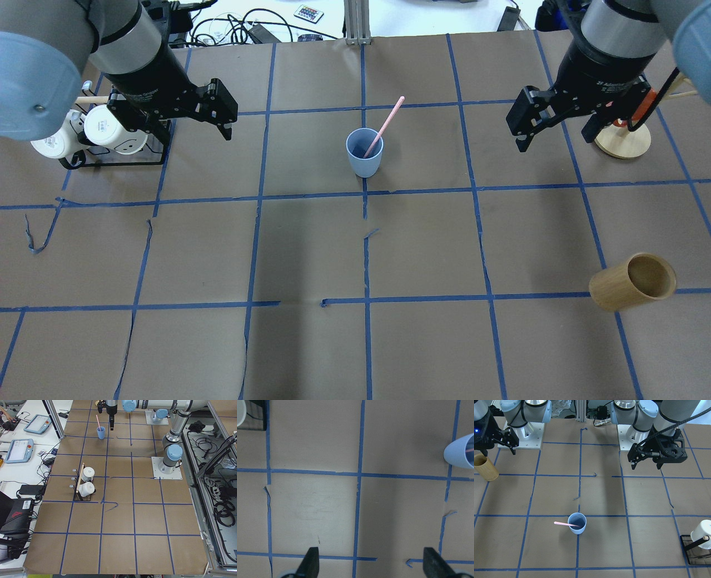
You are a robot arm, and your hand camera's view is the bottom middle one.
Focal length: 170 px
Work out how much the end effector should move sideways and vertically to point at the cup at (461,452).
right: 20.5 cm; up: 11.3 cm
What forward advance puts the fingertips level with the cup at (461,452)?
21.5 cm
